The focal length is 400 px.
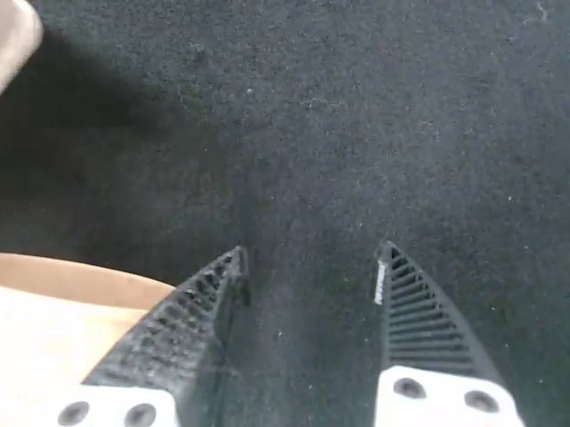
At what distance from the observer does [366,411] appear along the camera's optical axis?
162mm

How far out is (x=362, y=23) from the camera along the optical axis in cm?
20.9

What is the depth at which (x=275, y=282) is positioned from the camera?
0.173 meters

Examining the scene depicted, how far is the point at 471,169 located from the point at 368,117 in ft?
0.177

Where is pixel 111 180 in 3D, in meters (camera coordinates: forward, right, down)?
(0.185, -0.084, -0.015)

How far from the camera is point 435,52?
0.671ft

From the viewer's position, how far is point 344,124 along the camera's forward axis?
19.3cm

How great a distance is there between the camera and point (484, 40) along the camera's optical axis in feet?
0.678

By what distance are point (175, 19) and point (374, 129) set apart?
11.7 centimetres

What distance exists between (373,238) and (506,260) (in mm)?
58

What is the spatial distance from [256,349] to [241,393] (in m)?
0.018

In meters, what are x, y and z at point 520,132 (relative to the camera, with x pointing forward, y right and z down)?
(0.193, 0.108, -0.039)

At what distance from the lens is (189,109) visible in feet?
0.638

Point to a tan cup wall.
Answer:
(71, 311)

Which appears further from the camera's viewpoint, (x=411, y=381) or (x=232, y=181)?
(x=232, y=181)

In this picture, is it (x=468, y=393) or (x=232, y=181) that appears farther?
(x=232, y=181)

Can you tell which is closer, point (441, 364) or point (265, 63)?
point (441, 364)

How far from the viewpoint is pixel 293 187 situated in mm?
185
